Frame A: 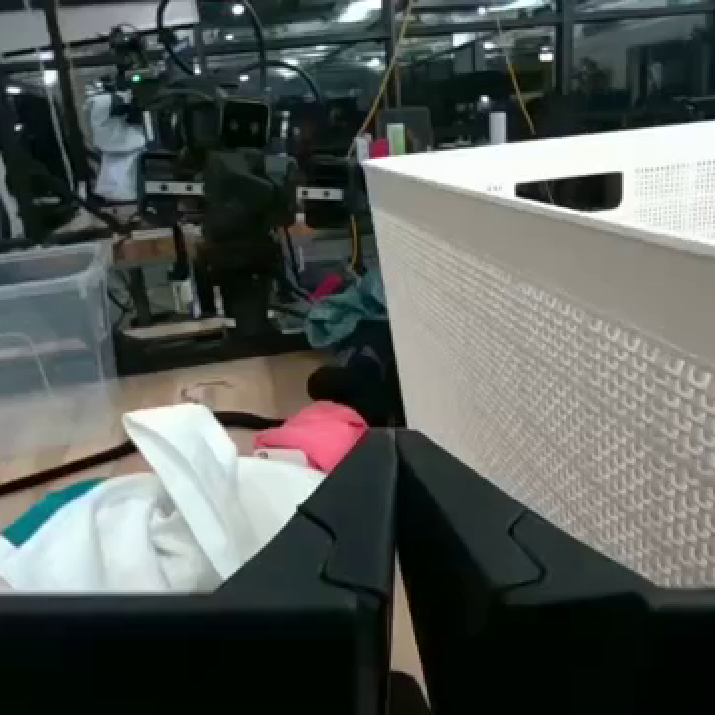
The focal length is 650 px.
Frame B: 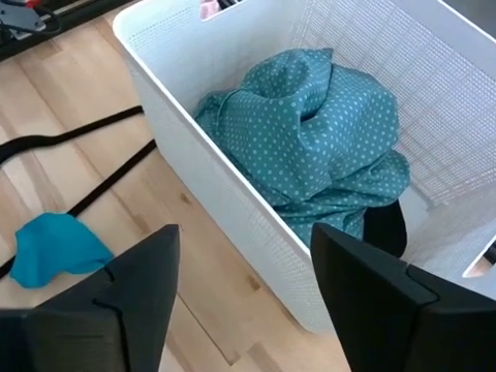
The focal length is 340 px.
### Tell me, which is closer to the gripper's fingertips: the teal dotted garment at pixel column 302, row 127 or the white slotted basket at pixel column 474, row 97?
teal dotted garment

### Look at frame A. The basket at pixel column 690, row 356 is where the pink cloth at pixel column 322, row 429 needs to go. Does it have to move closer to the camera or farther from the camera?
closer

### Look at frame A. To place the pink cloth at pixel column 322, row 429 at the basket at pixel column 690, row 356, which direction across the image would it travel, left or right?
right

